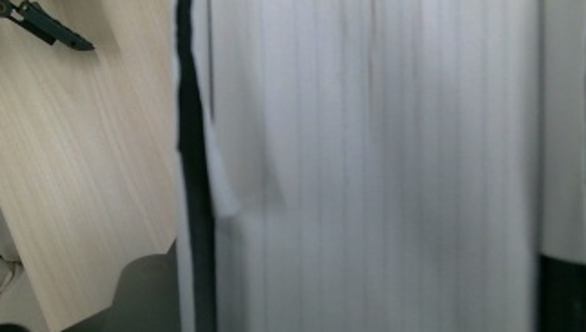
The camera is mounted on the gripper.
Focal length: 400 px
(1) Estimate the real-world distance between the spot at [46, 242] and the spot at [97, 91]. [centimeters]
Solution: around 10.1 centimeters
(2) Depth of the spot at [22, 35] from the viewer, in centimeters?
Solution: around 25.2 centimeters
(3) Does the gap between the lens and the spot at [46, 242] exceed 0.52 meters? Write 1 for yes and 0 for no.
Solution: 0
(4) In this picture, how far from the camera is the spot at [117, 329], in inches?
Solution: around 2.5 inches
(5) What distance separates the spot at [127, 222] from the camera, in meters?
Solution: around 0.246 meters
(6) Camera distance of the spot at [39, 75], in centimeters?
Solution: around 25.1 centimeters
